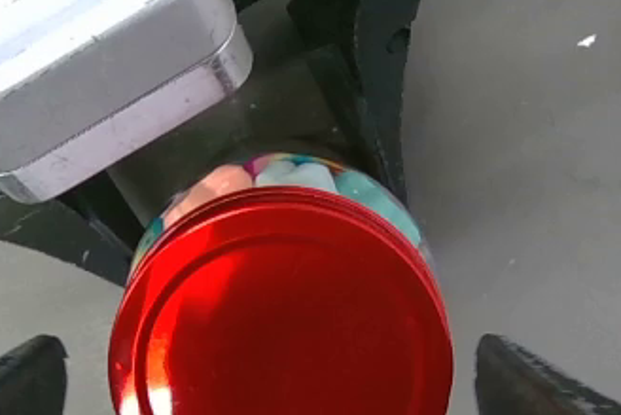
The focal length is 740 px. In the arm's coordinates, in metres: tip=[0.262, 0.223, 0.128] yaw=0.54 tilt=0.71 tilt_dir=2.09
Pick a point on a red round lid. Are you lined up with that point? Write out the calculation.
Red round lid: at (283, 353)
Spot straight below the gripper: (271, 355)
Error right in the picture ≈ 0.002 m
Error up in the picture ≈ 0.006 m
Picture right, in the arm's axes = (cos(yaw), sin(yaw)) = (cos(0.54), sin(0.54)) = (0.858, 0.514)
Picture up, in the arm's axes = (-sin(yaw), cos(yaw)) = (-0.514, 0.858)
Move = error right × picture right + error up × picture up = 0.002 × (0.858, 0.514) + 0.006 × (-0.514, 0.858) = (-0.001, 0.006) m
Target = tip + move = (0.262, 0.223) + (-0.001, 0.006) = (0.261, 0.229) m
Distance to move = √((-0.001)² + 0.006²) = 0.006 m
Lined up (within 0.02 m)? 0.006 < 0.02, so yes
